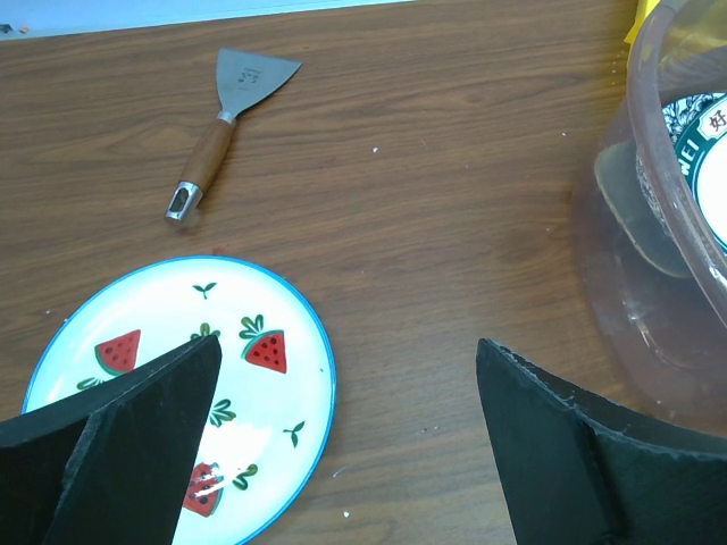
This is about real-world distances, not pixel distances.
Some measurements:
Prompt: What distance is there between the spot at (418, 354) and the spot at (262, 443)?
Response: 13.1 cm.

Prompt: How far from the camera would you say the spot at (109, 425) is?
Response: 8.4 cm.

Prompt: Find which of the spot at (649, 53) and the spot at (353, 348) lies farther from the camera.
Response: The spot at (353, 348).

